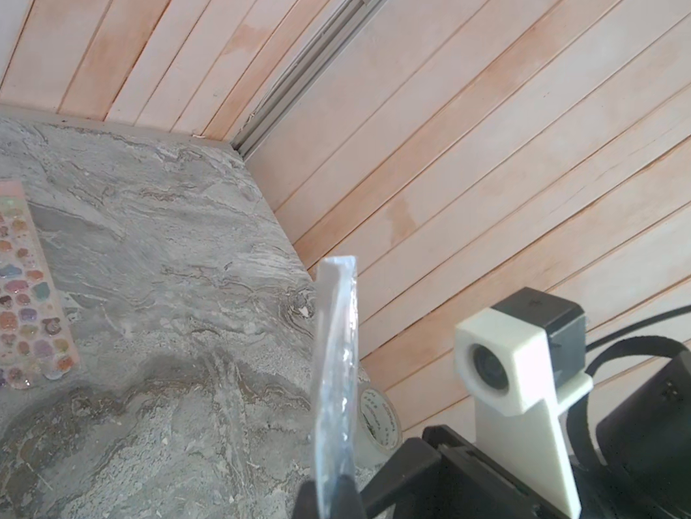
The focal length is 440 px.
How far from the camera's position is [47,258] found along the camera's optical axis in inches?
16.15

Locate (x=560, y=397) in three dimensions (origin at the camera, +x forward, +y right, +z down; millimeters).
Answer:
(180, 86, 51)

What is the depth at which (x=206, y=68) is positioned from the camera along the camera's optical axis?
25.18 inches

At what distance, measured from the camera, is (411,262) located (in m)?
0.737

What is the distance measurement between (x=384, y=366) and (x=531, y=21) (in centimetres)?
55.0

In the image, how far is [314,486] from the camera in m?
0.088

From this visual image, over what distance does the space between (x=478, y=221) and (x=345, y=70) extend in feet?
1.074

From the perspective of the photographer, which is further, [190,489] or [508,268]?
[508,268]

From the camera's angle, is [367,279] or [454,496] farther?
[367,279]

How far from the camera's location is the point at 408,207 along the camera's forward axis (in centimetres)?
72.8

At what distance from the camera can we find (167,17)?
533 mm

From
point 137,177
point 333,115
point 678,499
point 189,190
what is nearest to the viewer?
point 678,499

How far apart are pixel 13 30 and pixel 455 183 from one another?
587mm

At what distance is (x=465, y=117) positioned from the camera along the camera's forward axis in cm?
67.4

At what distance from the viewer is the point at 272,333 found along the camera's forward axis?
0.593 meters

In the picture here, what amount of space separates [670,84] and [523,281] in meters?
0.298

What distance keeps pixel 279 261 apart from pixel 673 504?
0.566 m

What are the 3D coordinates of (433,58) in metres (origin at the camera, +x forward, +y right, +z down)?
(0.682, 0.135, -0.294)

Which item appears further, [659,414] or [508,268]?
[508,268]

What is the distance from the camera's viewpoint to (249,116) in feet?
2.603

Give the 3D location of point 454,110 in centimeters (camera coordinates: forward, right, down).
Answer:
(67.9, 16.7, -21.5)

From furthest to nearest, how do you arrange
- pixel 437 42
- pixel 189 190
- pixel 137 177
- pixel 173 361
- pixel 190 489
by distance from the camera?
pixel 437 42
pixel 189 190
pixel 137 177
pixel 173 361
pixel 190 489

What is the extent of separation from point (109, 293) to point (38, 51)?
0.874ft
